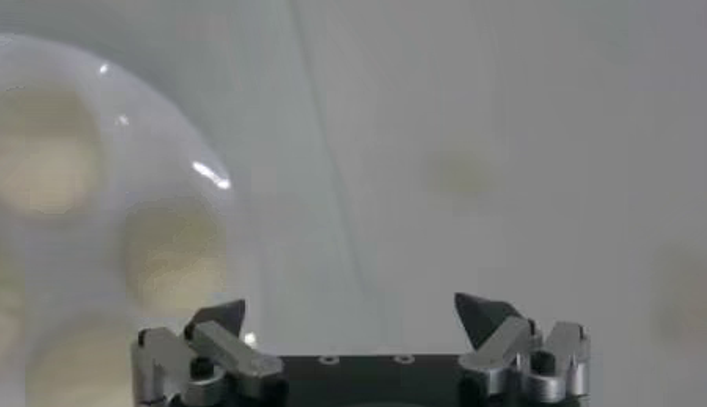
Question: Check: the spot at pixel <10, 247> nearer than 70 cm to camera? True or false?
Answer: True

Question: Please report the distance between the lens and the spot at pixel <696, 183>.
Answer: 40.7 cm

Question: What distance is there between the spot at pixel <564, 234> and the spot at pixel <369, 376>?
Answer: 35.5 cm

Question: Estimate depth: the spot at pixel <369, 376>.
Answer: 15.9 cm

Question: Estimate the real-world distance between the spot at pixel <131, 33> and the spot at pixel <10, 247>.
Answer: 18.9 cm

Question: The spot at pixel <564, 234> vs the spot at pixel <131, 33>: how much deeper into the scene is the first?
Answer: 6.9 cm

Question: does the camera sit more than 30 cm from the spot at pixel <462, 387>
True or false?
Answer: False

